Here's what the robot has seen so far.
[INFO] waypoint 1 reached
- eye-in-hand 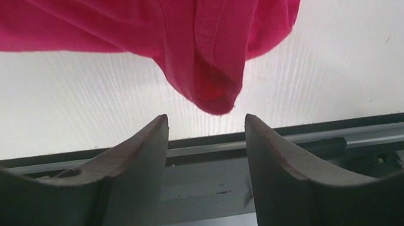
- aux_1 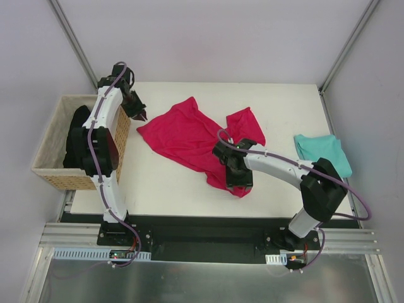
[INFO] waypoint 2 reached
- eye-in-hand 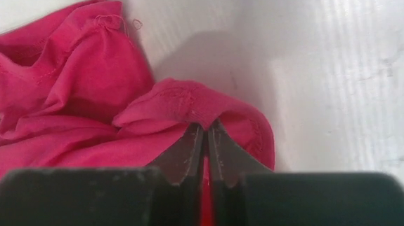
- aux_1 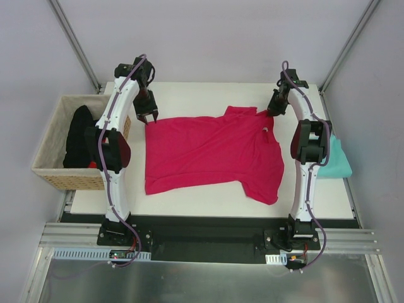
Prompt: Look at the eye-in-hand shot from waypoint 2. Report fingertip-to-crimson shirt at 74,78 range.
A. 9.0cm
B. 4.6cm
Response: A

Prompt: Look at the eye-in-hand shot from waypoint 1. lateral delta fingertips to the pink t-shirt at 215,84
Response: right by 0.5cm

